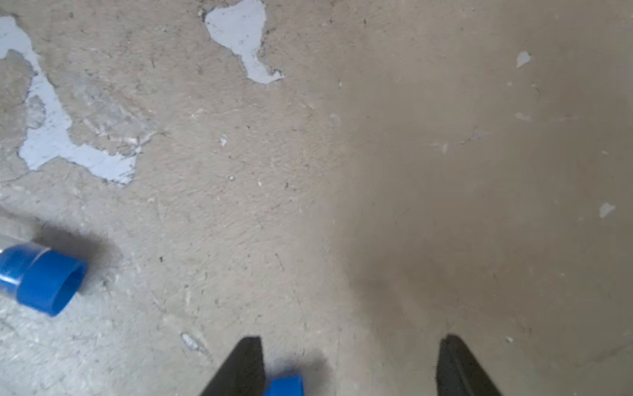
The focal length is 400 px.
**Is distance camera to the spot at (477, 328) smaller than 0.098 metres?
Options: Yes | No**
No

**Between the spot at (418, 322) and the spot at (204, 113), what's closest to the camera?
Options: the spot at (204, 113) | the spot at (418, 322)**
the spot at (204, 113)

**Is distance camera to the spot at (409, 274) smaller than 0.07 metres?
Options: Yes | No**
No

